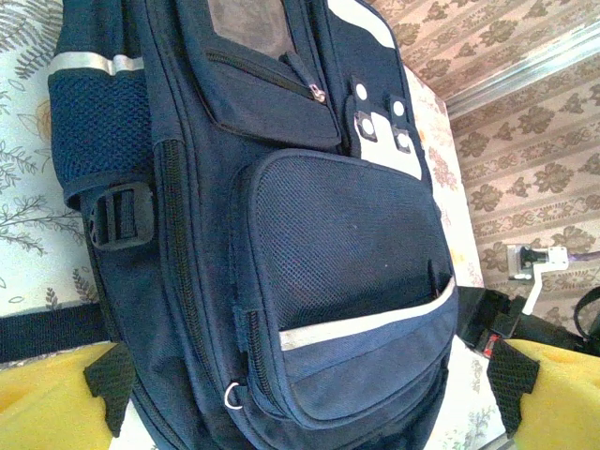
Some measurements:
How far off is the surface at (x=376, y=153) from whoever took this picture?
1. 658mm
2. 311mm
2
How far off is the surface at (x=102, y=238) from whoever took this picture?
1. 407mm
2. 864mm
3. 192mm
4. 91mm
3
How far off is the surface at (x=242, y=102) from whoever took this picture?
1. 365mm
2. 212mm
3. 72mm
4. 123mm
2
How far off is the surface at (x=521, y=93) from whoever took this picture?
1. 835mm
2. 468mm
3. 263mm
1
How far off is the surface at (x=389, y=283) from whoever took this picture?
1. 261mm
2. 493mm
1
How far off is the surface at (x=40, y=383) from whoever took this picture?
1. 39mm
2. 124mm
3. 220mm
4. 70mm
4
